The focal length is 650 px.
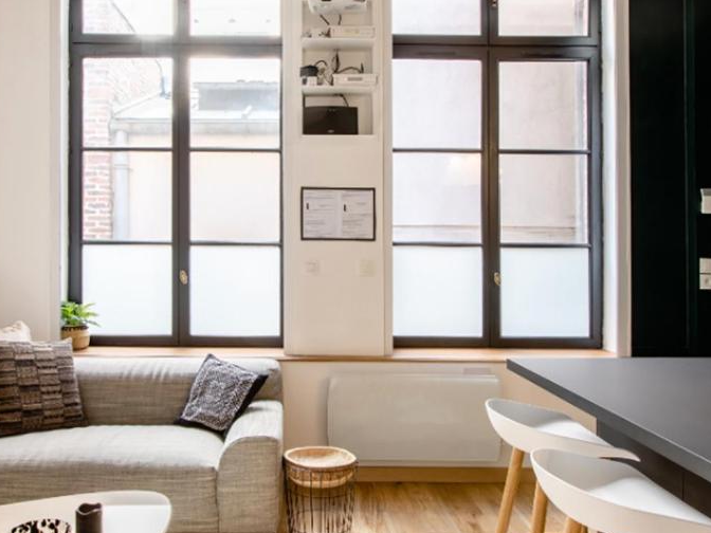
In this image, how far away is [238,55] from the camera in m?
3.82

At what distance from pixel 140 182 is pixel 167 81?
61cm

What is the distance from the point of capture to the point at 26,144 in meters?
3.67

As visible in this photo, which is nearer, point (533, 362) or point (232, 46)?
point (533, 362)

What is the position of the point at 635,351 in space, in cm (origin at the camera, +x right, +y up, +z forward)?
(159, -48, 361)

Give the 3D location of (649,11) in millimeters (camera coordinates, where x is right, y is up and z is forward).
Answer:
(1669, 1451, 3545)

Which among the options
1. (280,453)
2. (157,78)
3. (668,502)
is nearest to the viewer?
(668,502)

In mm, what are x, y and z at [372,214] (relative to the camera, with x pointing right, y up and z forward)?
(101, 293, 3609)

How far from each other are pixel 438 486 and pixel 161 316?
187cm

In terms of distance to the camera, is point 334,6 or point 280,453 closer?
point 280,453

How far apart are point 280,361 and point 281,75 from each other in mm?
1605

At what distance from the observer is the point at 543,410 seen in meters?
2.13

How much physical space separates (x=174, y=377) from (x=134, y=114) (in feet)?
5.28

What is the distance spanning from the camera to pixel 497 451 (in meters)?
3.42

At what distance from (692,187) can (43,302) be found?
3660mm

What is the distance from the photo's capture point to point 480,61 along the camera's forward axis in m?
3.74

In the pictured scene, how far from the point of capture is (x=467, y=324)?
3.81 metres

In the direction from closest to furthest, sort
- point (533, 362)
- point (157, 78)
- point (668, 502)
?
1. point (668, 502)
2. point (533, 362)
3. point (157, 78)

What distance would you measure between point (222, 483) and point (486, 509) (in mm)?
1315

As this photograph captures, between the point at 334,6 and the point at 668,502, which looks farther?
the point at 334,6

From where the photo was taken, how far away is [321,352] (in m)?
3.64

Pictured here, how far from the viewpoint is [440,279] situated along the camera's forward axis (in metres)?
3.80

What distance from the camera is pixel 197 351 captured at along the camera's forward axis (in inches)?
148
